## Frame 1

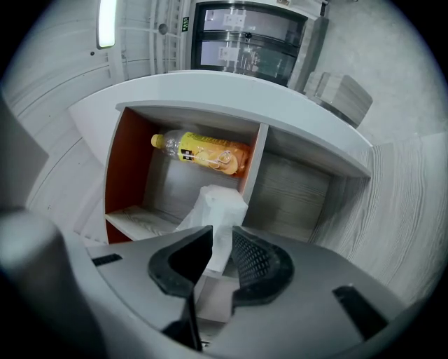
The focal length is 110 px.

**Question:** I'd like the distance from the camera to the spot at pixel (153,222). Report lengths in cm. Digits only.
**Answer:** 21.8

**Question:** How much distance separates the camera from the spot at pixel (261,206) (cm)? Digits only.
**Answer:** 26.2

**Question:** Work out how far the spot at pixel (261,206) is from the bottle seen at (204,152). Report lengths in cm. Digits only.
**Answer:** 19.8

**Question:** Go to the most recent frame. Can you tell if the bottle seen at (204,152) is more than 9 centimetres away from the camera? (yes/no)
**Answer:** Yes.

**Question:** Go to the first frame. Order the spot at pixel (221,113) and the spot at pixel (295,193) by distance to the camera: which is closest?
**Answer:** spot at pixel (221,113)

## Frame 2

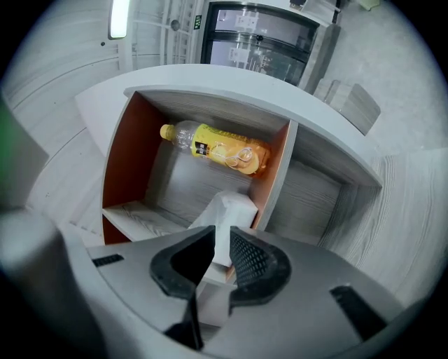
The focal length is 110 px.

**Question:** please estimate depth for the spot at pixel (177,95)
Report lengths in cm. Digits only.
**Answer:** 13.3

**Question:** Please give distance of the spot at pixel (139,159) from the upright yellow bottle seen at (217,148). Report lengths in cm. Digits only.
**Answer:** 20.0

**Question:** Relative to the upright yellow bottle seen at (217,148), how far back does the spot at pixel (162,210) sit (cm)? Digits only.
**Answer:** 9.9

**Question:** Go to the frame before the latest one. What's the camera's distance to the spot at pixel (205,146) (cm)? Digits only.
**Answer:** 17.8

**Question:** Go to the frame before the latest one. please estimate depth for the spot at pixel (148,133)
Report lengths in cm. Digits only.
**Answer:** 24.0

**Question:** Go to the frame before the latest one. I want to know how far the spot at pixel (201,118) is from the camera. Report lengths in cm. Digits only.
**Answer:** 16.3

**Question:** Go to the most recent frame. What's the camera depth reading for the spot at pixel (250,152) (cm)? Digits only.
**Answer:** 15.2

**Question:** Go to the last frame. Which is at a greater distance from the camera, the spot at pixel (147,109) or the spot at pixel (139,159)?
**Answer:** spot at pixel (139,159)

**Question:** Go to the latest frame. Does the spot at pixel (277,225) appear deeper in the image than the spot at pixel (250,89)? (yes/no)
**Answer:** Yes.

